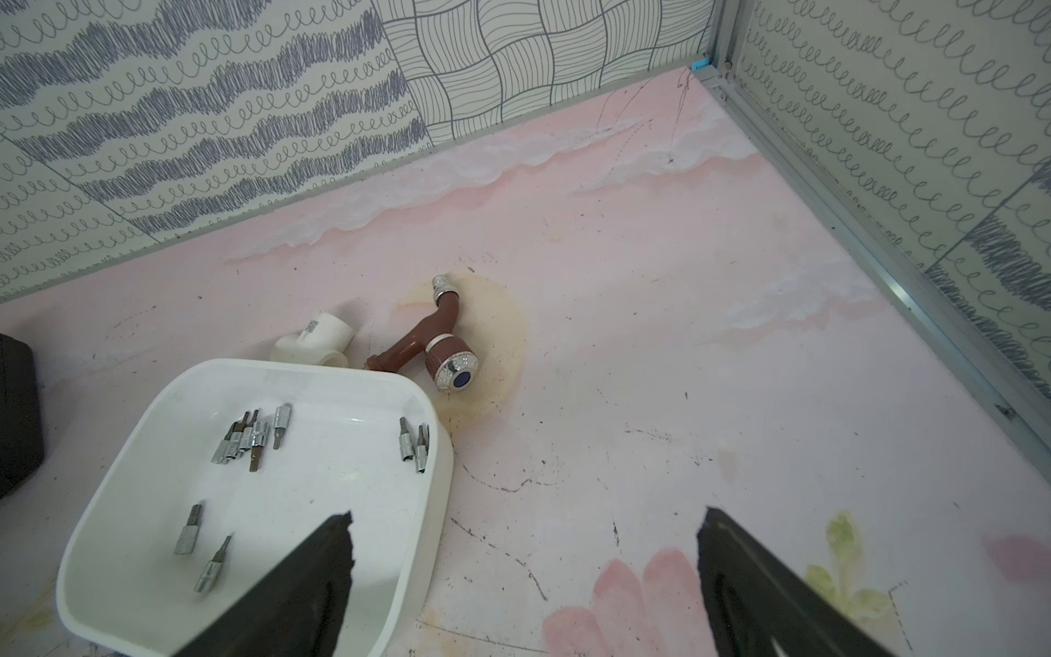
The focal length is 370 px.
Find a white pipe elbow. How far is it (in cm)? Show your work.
Location: (313, 340)
Endpoints: (284, 335), (351, 341)
Size in pixels = sqrt((351 - 284)**2 + (341 - 335)**2) = 67 px
True size ~ 5.8 cm
Distance from the camera = focal length * true size / size in pixels = 370 * 5.8 / 67 = 32.0 cm
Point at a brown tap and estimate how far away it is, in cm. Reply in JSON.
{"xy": [437, 340], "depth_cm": 29.9}
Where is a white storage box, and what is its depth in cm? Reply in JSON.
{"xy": [317, 484], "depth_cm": 29.4}
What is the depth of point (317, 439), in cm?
31.2
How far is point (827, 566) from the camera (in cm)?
21.5
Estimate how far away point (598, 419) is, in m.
0.279
